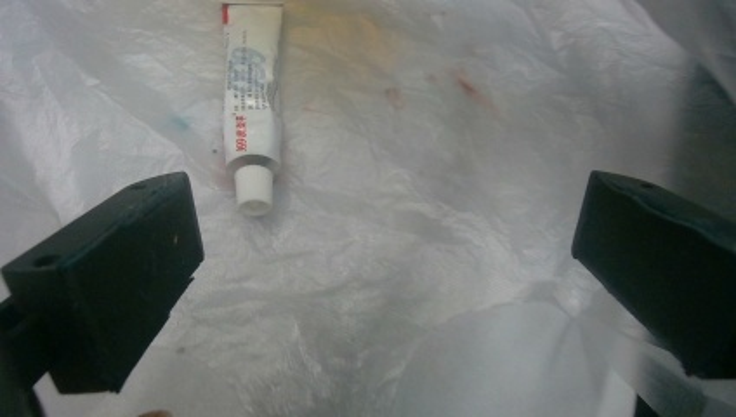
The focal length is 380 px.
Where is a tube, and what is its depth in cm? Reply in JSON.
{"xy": [252, 21], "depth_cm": 19.8}
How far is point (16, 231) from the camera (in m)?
0.14
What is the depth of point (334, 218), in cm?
16.2
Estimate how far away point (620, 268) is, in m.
0.08
